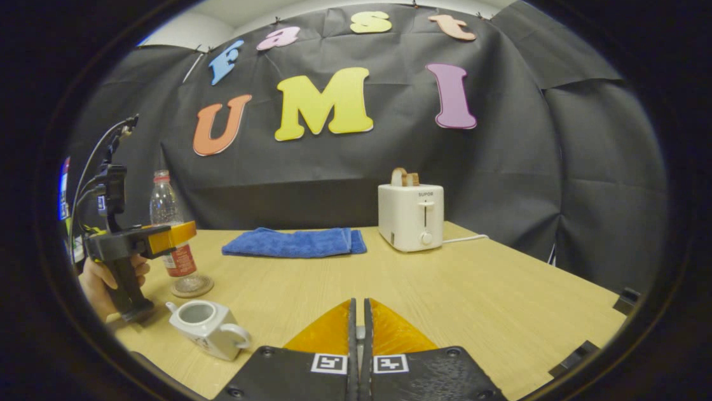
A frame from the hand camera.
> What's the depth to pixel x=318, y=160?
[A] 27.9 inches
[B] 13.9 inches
[A]
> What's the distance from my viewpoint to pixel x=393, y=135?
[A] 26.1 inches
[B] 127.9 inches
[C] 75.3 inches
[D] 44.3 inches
[A]
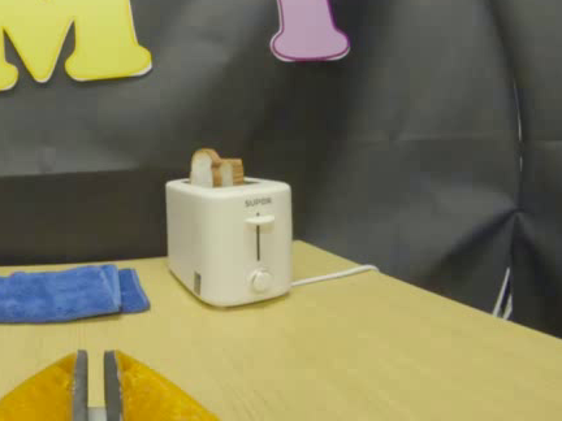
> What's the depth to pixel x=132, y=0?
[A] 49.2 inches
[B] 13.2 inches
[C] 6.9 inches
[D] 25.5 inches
[D]
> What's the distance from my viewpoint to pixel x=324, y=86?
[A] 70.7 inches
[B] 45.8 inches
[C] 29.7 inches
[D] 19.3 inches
[C]
